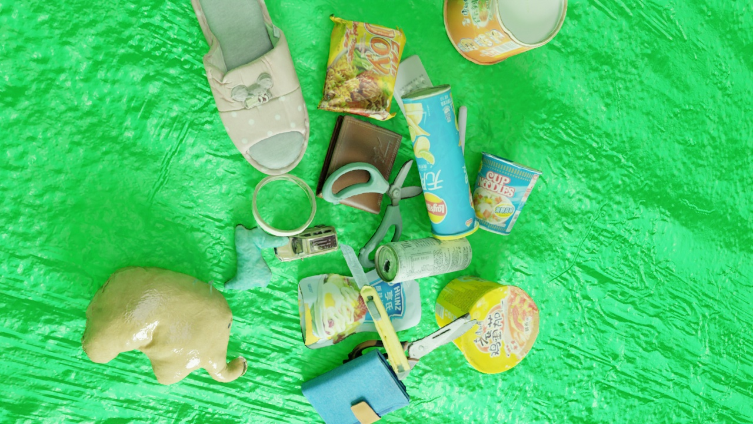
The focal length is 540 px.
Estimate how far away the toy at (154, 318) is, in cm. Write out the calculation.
Edges: (86, 313), (247, 366)
Real size parallel to the image plane ≈ 21.8 cm
Size in pixels = √((247 − 86)² + (366 − 313)²) = 169 px
Depth = focal length × real size / size in pixels = 540 × 21.8 / 169 = 69.7 cm
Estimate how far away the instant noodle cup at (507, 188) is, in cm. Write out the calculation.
Edges: (512, 161), (488, 231)
Real size parallel to the image plane ≈ 11.3 cm
Size in pixels = √((512 − 488)² + (231 − 161)²) = 74 px
Depth = focal length × real size / size in pixels = 540 × 11.3 / 74 = 82.5 cm
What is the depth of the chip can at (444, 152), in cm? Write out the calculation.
Edges: (424, 88), (453, 239)
Real size parallel to the image plane ≈ 21.9 cm
Size in pixels = √((453 − 424)² + (239 − 88)²) = 154 px
Depth = focal length × real size / size in pixels = 540 × 21.9 / 154 = 76.8 cm
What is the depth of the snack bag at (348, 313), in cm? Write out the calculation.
Edges: (299, 314), (419, 289)
Real size parallel to the image plane ≈ 18.3 cm
Size in pixels = √((419 − 299)² + (314 − 289)²) = 123 px
Depth = focal length × real size / size in pixels = 540 × 18.3 / 123 = 80.3 cm
